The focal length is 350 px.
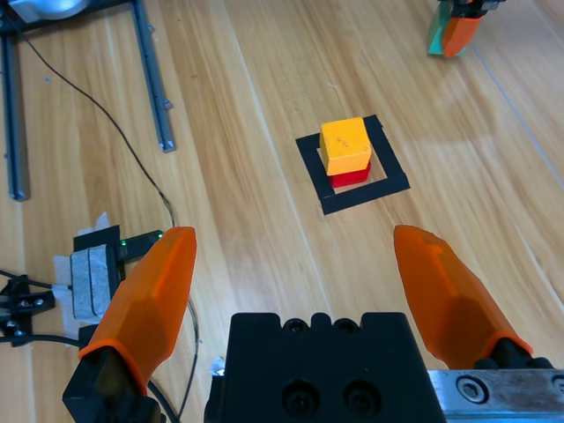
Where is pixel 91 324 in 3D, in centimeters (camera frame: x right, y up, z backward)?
(-20.3, -11.3, -36.4)

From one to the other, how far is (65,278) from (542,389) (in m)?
0.432

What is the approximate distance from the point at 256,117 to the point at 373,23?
8.24 inches

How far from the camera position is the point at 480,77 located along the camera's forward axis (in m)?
0.423

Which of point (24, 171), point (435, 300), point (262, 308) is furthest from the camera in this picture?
point (24, 171)

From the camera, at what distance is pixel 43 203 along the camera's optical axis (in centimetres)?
41.7

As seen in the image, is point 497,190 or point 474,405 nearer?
point 474,405

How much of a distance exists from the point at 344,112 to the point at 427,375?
0.393 meters

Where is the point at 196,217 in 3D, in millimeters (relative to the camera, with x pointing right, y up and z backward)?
(-98, 2, -396)

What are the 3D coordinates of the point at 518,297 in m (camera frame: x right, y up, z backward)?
(0.237, -0.079, -0.342)

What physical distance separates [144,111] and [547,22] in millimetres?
533

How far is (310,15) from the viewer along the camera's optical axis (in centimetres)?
47.5

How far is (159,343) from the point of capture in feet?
0.339

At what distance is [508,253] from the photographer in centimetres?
35.6

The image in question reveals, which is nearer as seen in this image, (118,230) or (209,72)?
(118,230)

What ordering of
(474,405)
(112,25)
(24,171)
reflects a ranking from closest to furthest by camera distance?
(474,405)
(24,171)
(112,25)

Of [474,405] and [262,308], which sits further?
[262,308]

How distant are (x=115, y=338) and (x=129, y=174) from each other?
1.231 ft

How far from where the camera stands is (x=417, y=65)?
0.436 metres

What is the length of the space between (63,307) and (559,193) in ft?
1.819

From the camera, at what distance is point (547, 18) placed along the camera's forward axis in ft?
1.448

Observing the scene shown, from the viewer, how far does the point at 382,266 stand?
14.29 inches

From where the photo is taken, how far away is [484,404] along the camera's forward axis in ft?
0.230
